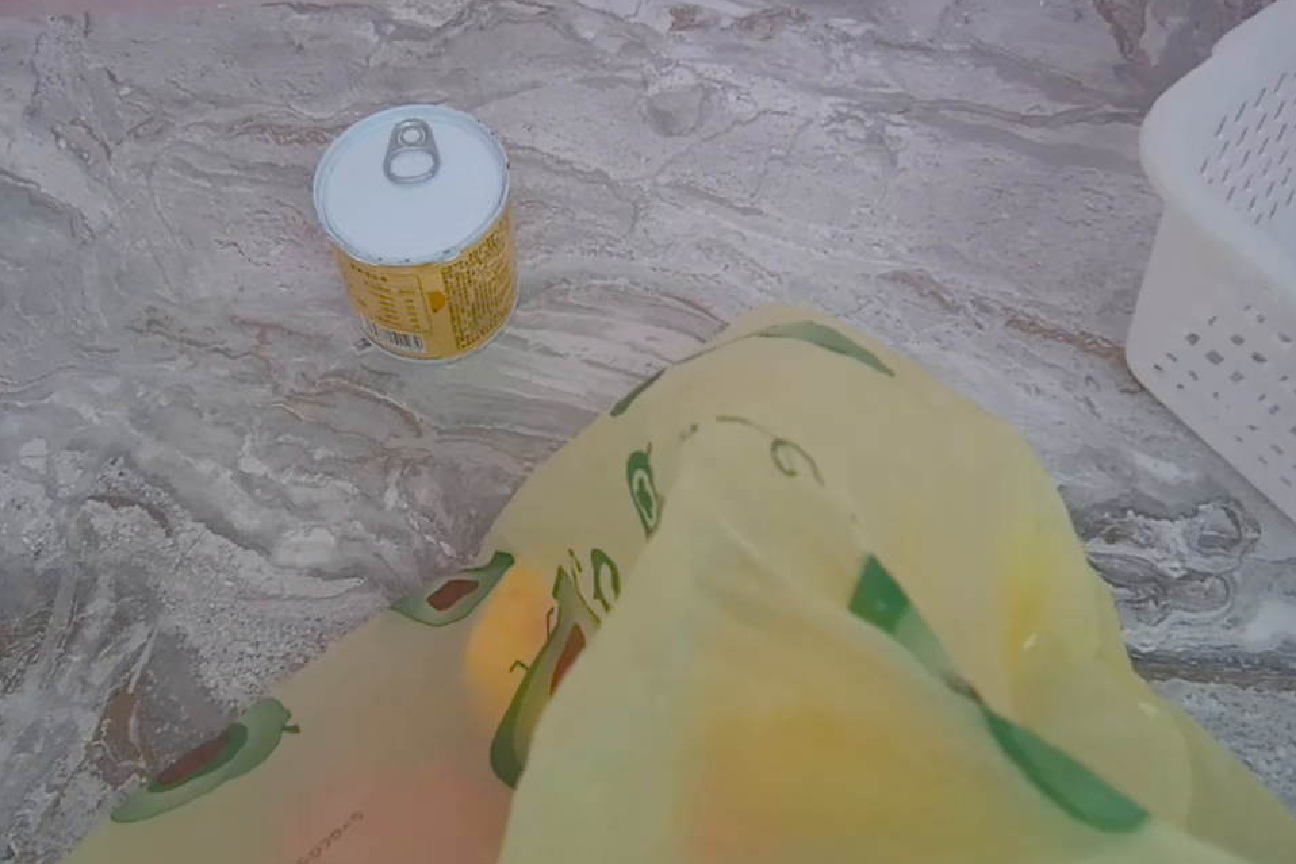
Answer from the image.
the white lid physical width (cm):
7
